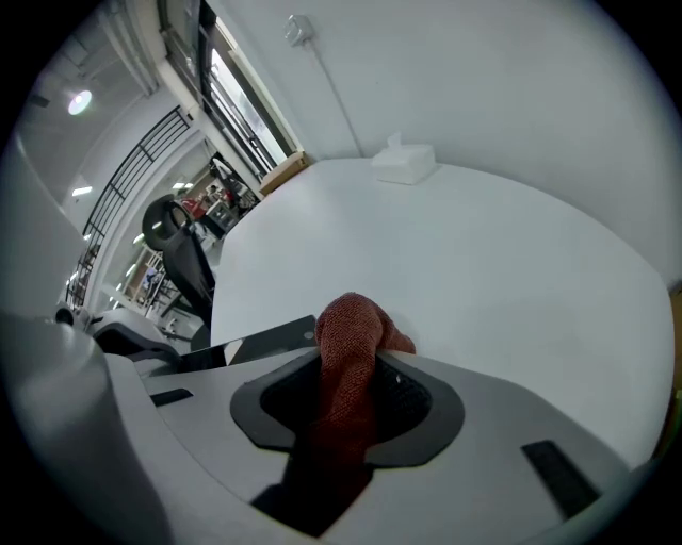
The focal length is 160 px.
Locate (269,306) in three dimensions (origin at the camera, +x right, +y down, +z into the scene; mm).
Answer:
(-122, 54, 234)

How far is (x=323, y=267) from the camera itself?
233 mm

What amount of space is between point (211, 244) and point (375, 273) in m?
4.788

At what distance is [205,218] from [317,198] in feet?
13.300

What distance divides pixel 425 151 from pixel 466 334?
304 millimetres

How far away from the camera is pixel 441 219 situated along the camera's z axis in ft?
0.638

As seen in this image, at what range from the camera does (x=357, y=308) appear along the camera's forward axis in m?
0.099

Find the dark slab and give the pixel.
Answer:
(246, 346)

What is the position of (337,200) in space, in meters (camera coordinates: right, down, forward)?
(-0.023, -0.159, 0.342)

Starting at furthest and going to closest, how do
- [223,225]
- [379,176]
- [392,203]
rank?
[223,225] > [379,176] > [392,203]

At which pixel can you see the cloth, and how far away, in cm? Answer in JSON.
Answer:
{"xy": [346, 341], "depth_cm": 8.7}

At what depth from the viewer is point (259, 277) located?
0.959 ft

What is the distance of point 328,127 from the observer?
0.501 m

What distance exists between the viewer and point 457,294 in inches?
5.41

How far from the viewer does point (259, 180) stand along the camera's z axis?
3146mm

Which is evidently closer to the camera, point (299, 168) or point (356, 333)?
point (356, 333)

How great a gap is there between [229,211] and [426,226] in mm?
4272

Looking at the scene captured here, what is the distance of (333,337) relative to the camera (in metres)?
0.091

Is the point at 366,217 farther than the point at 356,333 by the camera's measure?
Yes
